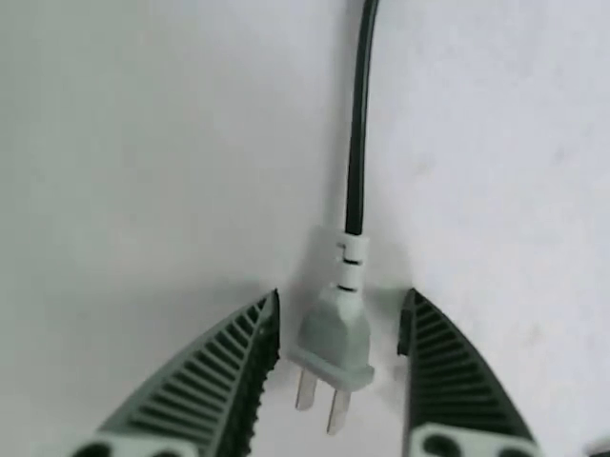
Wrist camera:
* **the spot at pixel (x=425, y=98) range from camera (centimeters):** 11.4
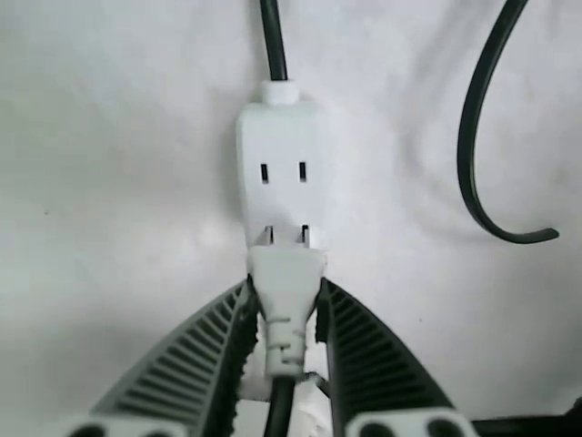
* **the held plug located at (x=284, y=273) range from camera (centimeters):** 11.9
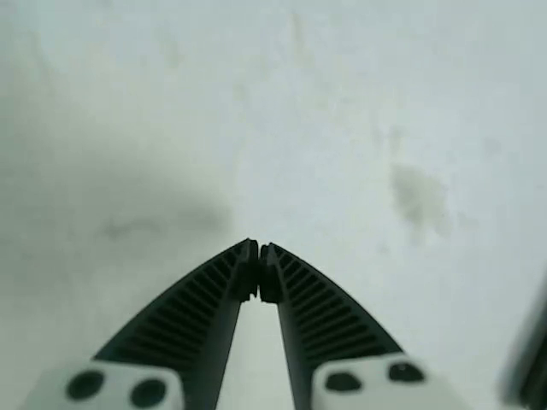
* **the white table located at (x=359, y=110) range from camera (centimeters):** 14.6
